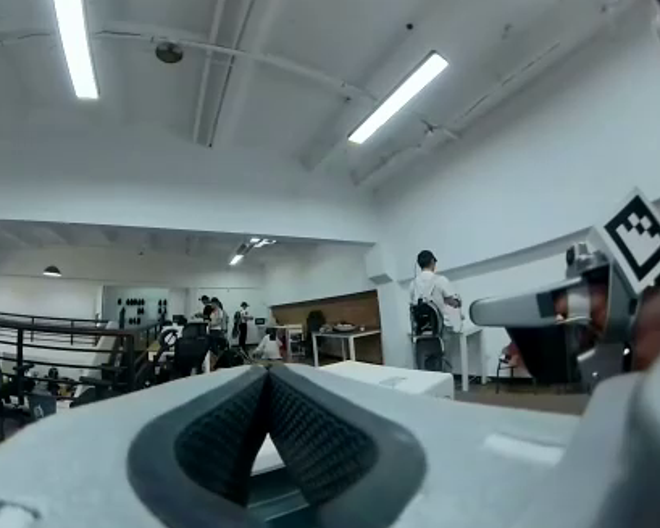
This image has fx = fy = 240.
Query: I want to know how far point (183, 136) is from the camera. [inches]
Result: 96.6 in
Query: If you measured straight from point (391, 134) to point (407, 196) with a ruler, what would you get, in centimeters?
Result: 94.6 cm
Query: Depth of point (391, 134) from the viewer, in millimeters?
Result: 3071 mm
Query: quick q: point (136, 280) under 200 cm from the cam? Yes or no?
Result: No
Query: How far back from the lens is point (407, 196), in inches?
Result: 142.8 in
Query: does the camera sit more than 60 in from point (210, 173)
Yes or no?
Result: Yes
